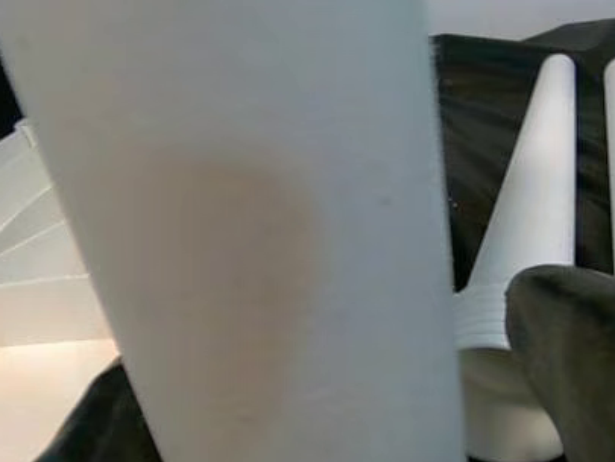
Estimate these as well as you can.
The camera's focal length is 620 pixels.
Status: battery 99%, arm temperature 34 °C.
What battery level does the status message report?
The battery level is 99%.
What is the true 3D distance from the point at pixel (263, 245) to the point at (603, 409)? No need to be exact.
4 centimetres
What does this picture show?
A blurry, pale tapered object fills the middle of a close-up view, with white tapered shapes against a dark, wrinkled backing on the right and a dark, rounded gripper finger in front of them.
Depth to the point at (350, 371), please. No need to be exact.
6 centimetres
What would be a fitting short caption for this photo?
Close-up of pale tapered shapes seen from a gripper.
